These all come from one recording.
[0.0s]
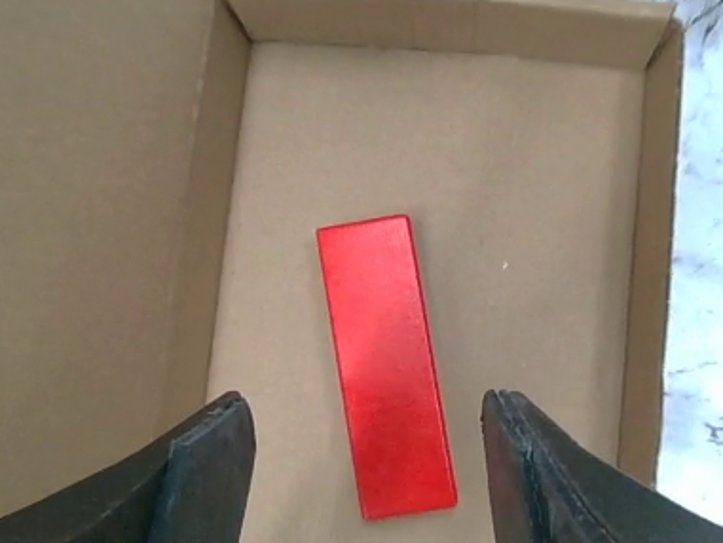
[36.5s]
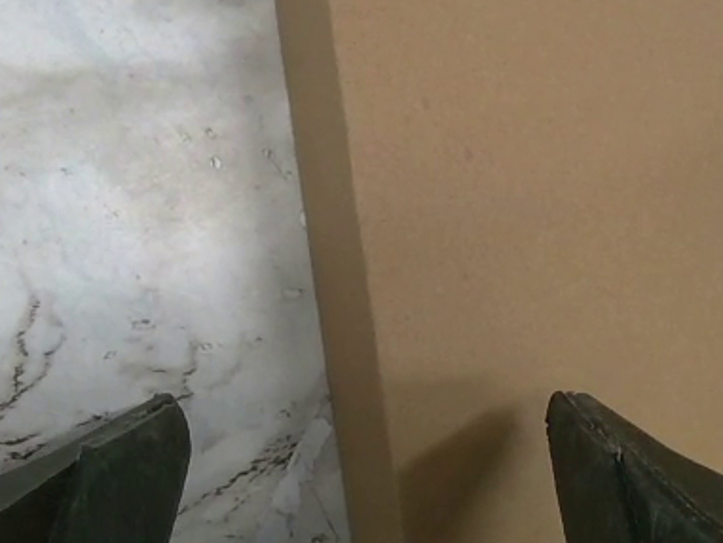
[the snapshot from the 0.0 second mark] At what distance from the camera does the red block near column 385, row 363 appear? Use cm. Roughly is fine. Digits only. 21
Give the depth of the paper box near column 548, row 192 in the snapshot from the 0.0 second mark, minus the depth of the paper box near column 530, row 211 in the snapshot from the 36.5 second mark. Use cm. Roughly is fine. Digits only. 7
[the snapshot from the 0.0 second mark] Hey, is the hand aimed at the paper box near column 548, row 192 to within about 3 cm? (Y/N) N
